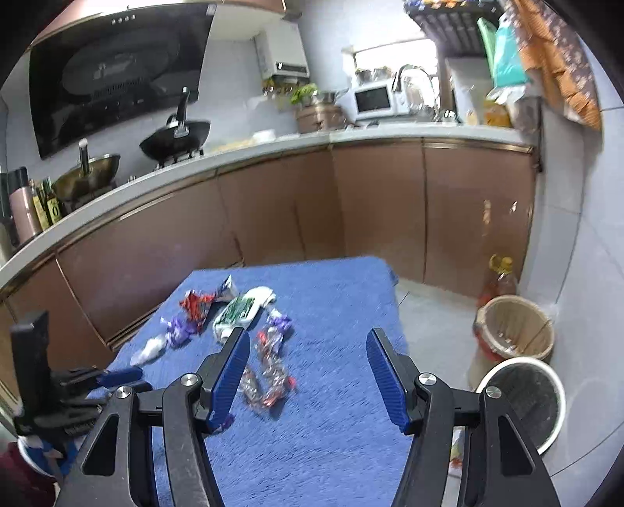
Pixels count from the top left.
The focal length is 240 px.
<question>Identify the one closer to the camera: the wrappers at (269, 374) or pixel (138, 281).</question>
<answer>wrappers at (269, 374)</answer>
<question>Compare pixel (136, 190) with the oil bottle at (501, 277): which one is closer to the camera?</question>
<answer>pixel (136, 190)</answer>
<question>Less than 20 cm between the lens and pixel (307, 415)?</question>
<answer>no</answer>
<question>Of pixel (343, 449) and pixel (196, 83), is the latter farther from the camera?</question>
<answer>yes</answer>
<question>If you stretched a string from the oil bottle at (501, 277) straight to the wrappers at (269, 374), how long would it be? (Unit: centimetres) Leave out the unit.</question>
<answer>86.0</answer>
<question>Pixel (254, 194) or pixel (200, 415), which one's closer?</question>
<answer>pixel (200, 415)</answer>
